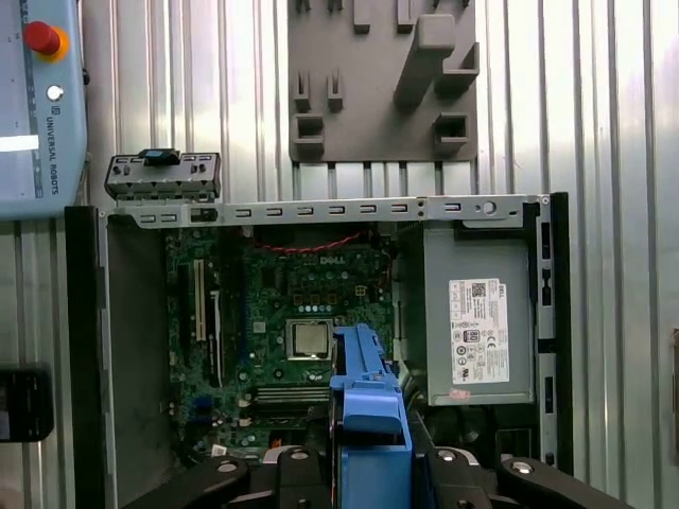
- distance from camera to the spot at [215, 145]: 46.7 cm.
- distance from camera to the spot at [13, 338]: 46.9 cm.
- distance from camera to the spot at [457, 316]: 31.0 cm.
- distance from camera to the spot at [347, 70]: 45.7 cm.
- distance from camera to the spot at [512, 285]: 31.0 cm.
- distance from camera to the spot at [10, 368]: 46.9 cm.
